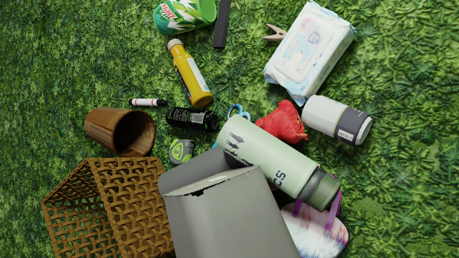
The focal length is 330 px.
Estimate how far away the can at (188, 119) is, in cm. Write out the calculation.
Edges: (165, 116), (219, 122)
Physical size parallel to the image plane ≈ 13.2 cm
Size in pixels = √((219 - 165)² + (122 - 116)²) = 54 px
Depth = focal length · physical size / size in pixels = 330 · 13.2 / 54 = 80.7 cm
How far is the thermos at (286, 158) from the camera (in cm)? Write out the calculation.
Edges: (221, 128), (334, 198)
Physical size parallel to the image plane ≈ 24.4 cm
Size in pixels = √((334 - 221)² + (198 - 128)²) = 133 px
Depth = focal length · physical size / size in pixels = 330 · 24.4 / 133 = 60.5 cm
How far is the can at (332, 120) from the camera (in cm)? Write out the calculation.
Edges: (304, 105), (368, 132)
Physical size parallel to the image plane ≈ 13.0 cm
Size in pixels = √((368 - 304)² + (132 - 105)²) = 69 px
Depth = focal length · physical size / size in pixels = 330 · 13.0 / 69 = 62.2 cm
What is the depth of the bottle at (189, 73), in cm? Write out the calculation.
Edges: (171, 39), (204, 105)
Physical size parallel to the image plane ≈ 18.3 cm
Size in pixels = √((204 - 171)² + (105 - 39)²) = 74 px
Depth = focal length · physical size / size in pixels = 330 · 18.3 / 74 = 81.6 cm
